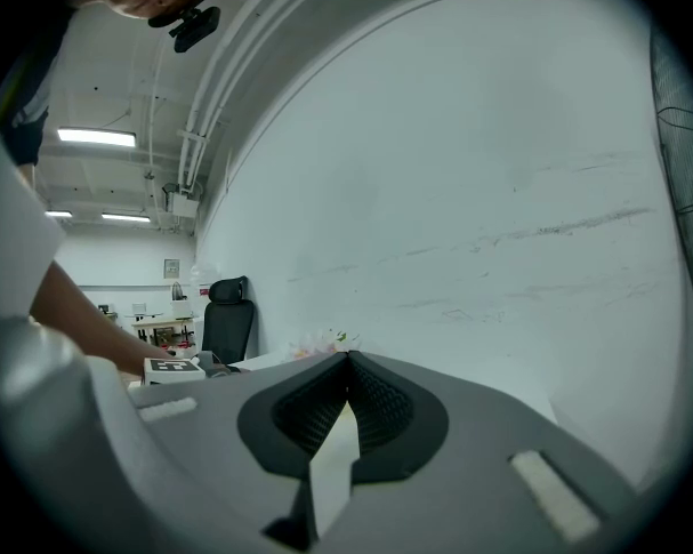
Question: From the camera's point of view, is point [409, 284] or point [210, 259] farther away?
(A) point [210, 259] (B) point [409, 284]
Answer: A

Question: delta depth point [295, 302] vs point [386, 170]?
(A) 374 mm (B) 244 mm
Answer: B

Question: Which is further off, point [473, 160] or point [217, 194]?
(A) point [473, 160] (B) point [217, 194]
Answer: B

